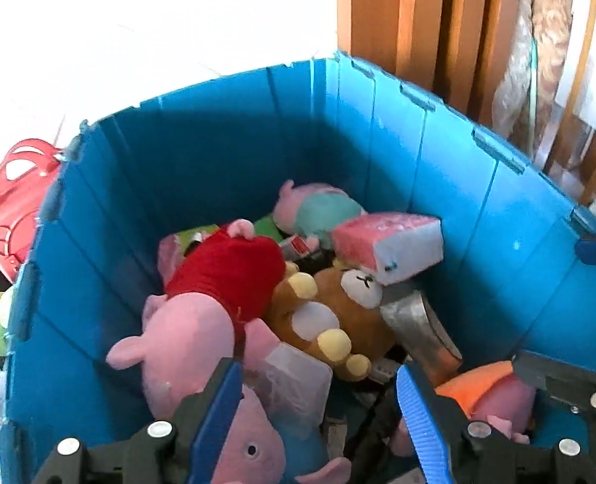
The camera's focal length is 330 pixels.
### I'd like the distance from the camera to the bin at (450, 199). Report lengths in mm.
298mm

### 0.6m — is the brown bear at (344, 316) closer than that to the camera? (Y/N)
Y

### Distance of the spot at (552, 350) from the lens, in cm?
20.6cm

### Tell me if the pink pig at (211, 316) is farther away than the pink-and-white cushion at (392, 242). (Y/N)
N

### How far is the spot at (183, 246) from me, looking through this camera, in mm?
444mm

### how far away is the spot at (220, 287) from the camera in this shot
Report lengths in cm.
26.0cm

